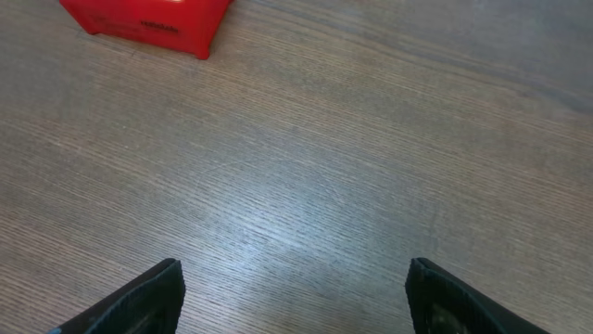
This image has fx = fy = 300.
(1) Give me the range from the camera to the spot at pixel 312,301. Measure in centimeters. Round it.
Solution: approx. 20 cm
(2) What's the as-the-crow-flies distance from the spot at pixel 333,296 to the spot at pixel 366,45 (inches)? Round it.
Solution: approx. 8 in
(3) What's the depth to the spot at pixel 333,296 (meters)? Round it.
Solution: approx. 0.20 m
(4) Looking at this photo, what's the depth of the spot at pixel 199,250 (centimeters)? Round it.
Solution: approx. 21 cm
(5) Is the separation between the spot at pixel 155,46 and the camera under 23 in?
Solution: yes
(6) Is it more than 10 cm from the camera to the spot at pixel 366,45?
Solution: yes
